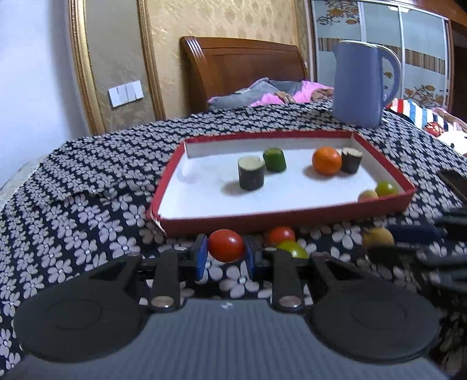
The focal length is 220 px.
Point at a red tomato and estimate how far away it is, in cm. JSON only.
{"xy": [226, 247], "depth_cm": 13.1}
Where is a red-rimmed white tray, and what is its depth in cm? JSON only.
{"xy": [198, 197], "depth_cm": 28.0}
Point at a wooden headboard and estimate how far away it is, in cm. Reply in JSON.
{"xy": [221, 66], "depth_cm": 121.7}
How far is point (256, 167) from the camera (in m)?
0.264
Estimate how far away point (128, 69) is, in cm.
83.2
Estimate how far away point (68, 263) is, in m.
0.194
